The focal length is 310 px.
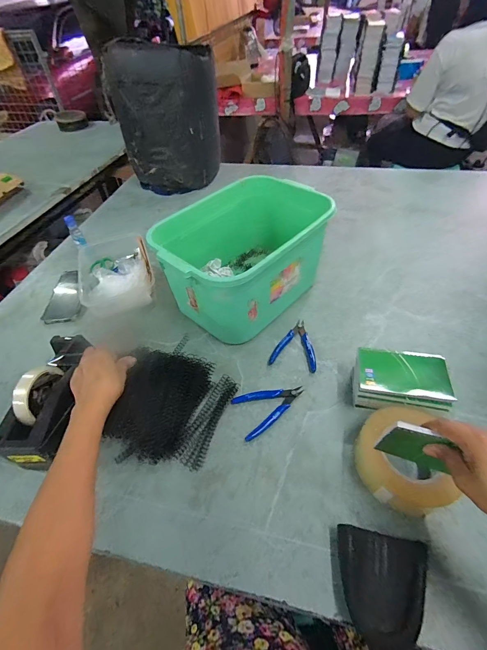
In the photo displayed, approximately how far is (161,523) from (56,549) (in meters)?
0.17

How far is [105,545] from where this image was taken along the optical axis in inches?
16.20

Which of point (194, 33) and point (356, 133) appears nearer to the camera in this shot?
point (194, 33)

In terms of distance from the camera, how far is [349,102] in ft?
6.26

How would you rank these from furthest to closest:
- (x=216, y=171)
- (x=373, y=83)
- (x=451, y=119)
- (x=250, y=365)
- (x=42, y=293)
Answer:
(x=373, y=83) > (x=451, y=119) > (x=216, y=171) > (x=42, y=293) > (x=250, y=365)

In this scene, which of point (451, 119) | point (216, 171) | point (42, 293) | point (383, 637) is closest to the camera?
point (383, 637)

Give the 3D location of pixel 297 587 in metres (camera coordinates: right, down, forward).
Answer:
(0.066, 0.320, 0.377)

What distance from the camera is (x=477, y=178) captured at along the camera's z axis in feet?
3.12

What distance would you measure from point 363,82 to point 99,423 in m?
2.27

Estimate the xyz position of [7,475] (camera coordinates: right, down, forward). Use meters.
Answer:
(-0.384, 0.244, 0.503)

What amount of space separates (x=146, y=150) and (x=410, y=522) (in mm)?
1148

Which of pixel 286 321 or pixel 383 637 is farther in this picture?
pixel 286 321

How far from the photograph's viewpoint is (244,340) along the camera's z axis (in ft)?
2.01

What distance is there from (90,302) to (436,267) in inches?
30.90

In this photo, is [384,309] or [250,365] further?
[384,309]

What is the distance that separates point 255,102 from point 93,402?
6.990 feet

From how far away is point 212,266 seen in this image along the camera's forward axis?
66.6cm

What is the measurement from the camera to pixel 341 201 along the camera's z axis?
100.7cm

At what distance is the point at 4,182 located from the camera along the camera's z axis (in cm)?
141.7

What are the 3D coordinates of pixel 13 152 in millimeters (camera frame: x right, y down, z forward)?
(-1342, -1006, 1805)

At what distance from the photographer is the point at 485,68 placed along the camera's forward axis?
1.31 metres

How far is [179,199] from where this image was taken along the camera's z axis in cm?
110.4

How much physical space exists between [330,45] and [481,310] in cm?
224.5
